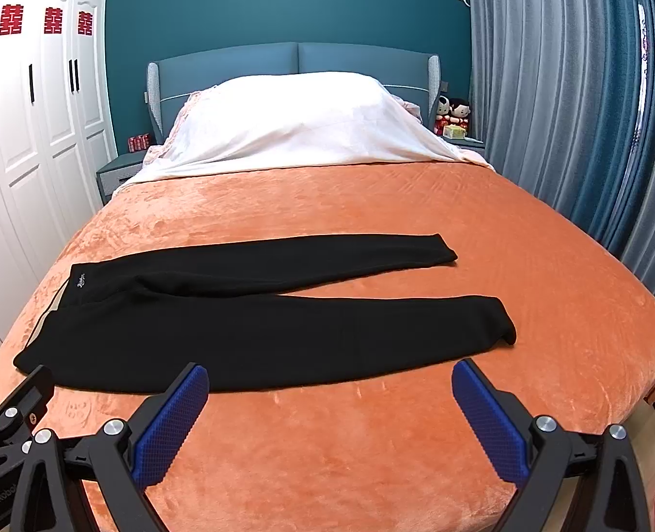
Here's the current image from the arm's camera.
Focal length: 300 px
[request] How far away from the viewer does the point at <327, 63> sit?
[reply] 160.4 cm
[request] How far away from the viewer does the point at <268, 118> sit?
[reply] 112.5 cm
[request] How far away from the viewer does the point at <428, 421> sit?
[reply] 32.1 cm
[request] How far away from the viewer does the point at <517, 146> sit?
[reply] 153.5 cm
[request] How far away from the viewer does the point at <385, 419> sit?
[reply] 32.7 cm
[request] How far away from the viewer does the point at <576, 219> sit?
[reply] 116.7 cm
